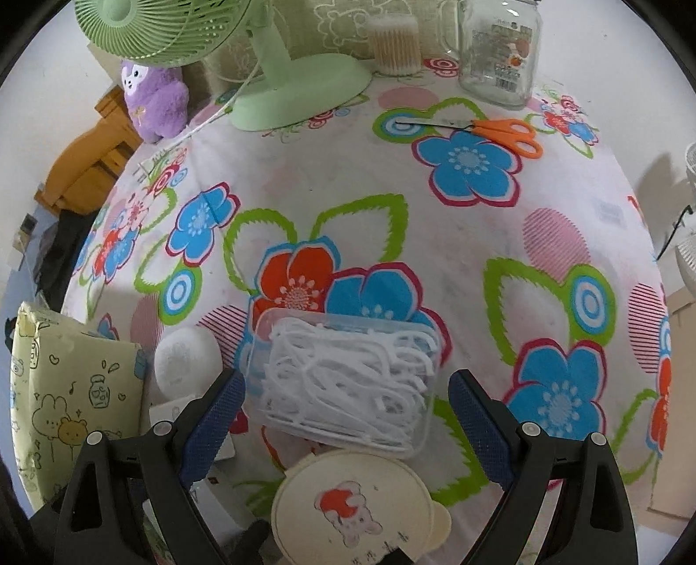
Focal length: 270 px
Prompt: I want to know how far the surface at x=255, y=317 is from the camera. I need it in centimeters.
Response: 15.6

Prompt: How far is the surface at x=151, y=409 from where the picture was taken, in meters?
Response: 0.120

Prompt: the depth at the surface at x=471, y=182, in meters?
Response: 0.163

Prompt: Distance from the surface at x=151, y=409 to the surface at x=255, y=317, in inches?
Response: 3.6

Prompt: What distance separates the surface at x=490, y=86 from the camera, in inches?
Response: 7.0

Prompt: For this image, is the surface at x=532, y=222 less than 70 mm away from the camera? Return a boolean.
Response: false

